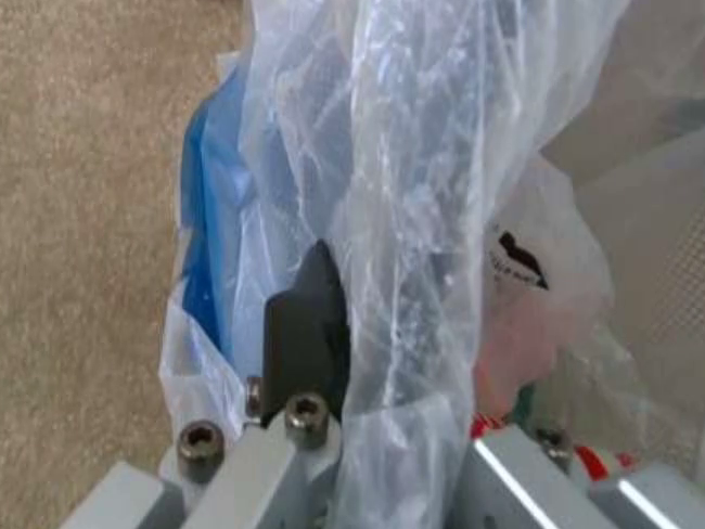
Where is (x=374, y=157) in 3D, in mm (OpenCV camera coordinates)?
(4, -15, 105)

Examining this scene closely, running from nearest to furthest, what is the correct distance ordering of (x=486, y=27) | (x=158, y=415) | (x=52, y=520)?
(x=486, y=27) → (x=52, y=520) → (x=158, y=415)

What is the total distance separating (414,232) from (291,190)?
0.063 meters

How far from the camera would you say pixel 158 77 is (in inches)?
16.84

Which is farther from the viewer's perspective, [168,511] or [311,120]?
[311,120]

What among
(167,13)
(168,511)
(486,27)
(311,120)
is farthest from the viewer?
(167,13)

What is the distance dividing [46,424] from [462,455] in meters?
0.313

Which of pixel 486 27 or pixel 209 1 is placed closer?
pixel 486 27

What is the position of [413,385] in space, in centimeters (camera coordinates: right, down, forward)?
(1.1, 1.7, 9.8)

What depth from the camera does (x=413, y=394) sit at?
0.098m

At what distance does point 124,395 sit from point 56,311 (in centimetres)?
6.4

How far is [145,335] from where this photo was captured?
0.359 metres

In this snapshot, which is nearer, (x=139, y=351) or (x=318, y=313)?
(x=318, y=313)

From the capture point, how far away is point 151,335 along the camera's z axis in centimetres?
36.0

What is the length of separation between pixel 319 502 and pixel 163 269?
1.029 ft

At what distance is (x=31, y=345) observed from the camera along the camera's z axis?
0.327m

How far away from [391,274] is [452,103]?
27mm

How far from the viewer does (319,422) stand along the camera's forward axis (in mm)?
94

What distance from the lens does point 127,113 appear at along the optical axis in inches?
16.02

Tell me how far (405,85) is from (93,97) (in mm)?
373

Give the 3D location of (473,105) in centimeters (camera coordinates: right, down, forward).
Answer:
(2.2, -2.2, 10.3)

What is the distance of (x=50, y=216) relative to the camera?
0.358 m

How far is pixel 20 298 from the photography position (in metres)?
0.333
